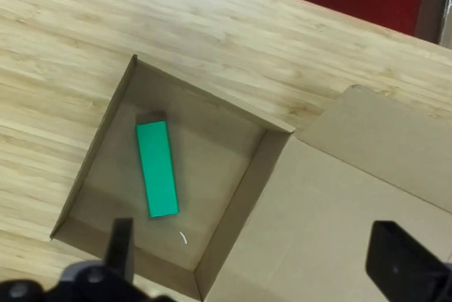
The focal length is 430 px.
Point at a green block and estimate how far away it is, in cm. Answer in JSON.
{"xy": [150, 131], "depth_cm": 40.4}
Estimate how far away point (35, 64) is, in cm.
40.6
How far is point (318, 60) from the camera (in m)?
0.422
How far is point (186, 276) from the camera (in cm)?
43.2
